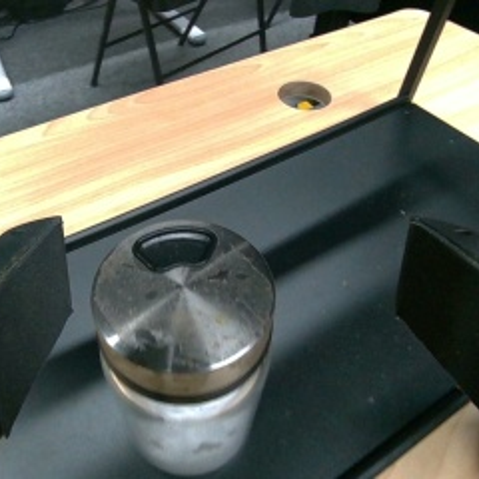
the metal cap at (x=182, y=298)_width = 2in
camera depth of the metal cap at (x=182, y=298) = 5in
